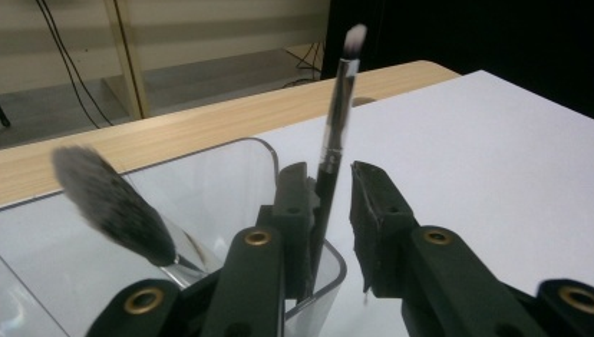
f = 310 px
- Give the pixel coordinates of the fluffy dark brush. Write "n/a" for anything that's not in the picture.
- (114, 205)
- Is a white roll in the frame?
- No.
